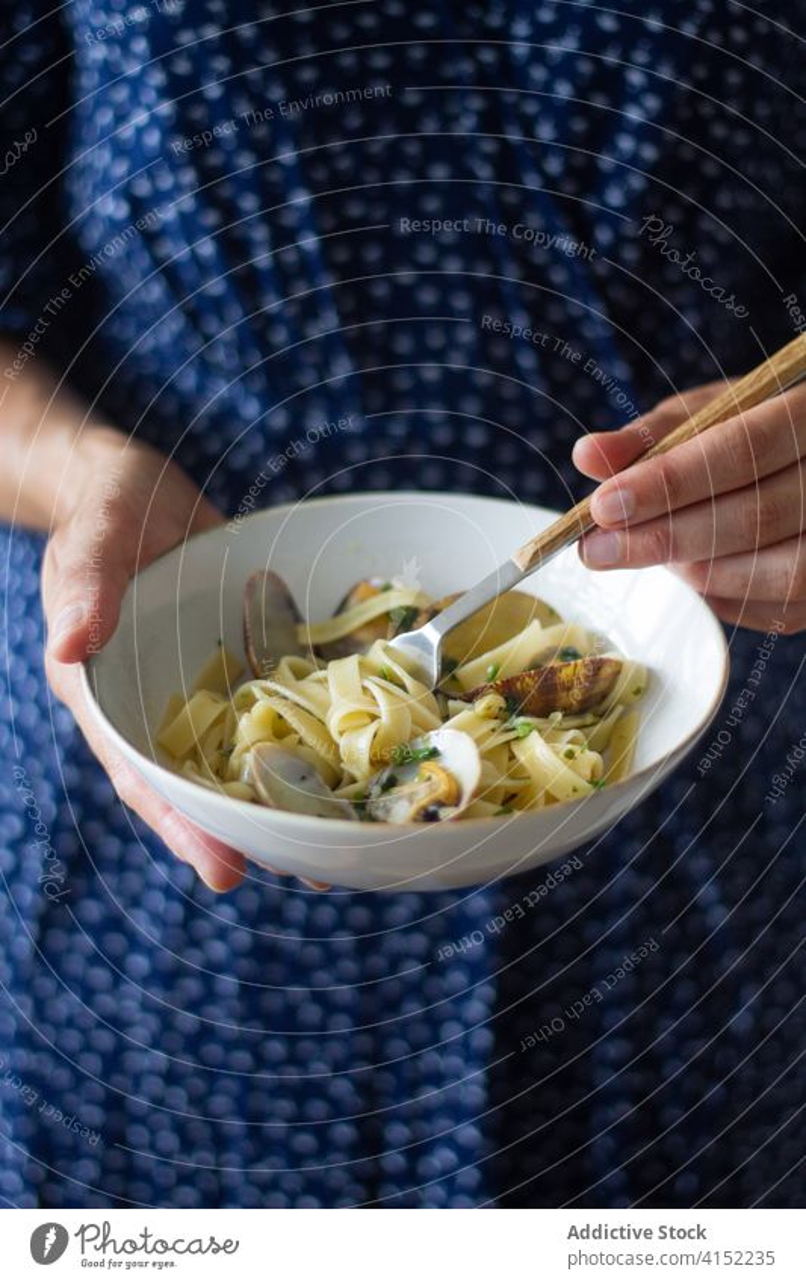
Input: Which is larger in absolute terms, the clam located at column 554, row 686 or the white ceramic bowl?
Output: white ceramic bowl
Input: What's the depth to the clam located at column 554, row 686? (in cm) Digits only.
Output: 60.2
